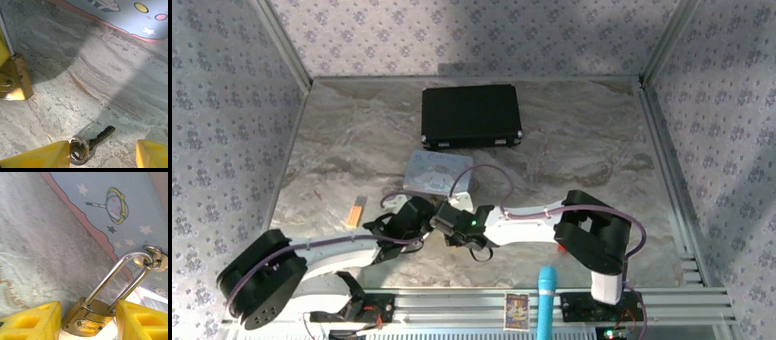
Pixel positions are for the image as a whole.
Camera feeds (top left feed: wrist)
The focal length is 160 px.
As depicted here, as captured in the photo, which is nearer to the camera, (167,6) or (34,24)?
(167,6)

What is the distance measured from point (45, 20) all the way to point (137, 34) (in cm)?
5.8

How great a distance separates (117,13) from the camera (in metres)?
0.07

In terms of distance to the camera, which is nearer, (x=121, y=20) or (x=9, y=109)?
(x=121, y=20)

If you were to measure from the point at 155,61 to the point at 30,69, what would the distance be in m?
0.08

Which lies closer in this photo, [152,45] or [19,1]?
[152,45]

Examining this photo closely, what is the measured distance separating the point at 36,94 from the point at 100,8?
64 millimetres

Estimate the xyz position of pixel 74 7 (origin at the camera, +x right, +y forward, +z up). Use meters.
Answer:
(-0.005, 0.094, 0.044)

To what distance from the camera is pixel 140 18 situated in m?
0.07

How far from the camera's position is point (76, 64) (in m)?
0.10

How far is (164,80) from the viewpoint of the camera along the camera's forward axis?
0.289 ft

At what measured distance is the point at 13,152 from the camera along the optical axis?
0.359 feet

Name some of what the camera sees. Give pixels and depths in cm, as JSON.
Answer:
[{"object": "key", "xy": [96, 139], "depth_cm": 9.7}]

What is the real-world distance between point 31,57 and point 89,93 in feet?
0.15

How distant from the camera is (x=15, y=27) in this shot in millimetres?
111

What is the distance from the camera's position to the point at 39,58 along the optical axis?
10.6 cm

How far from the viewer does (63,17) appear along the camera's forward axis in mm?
103

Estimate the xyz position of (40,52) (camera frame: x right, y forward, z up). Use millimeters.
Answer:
(-27, 106, 20)
